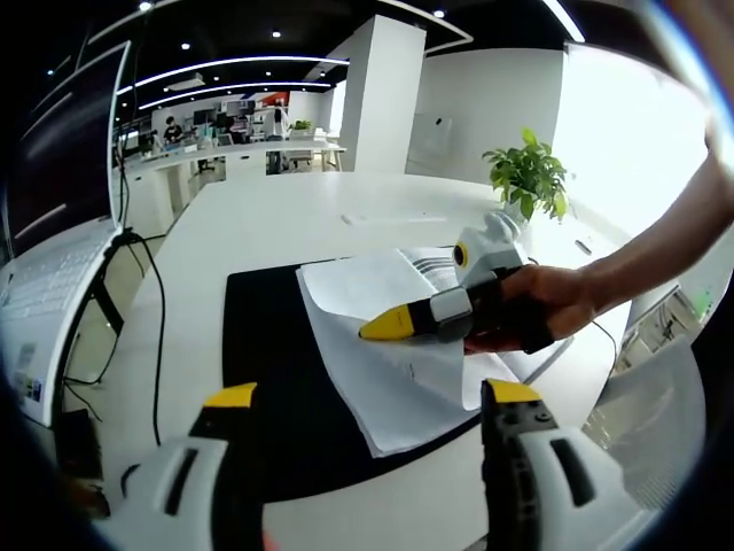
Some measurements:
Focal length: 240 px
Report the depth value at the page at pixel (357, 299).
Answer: 1.1 feet
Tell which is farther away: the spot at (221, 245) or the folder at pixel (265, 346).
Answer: the spot at (221, 245)
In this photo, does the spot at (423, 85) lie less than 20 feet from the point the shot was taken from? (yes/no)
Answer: yes
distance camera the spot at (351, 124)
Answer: 8.4 feet
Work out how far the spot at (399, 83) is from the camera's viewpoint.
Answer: 7.3 feet
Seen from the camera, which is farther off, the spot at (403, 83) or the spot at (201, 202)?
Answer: the spot at (403, 83)
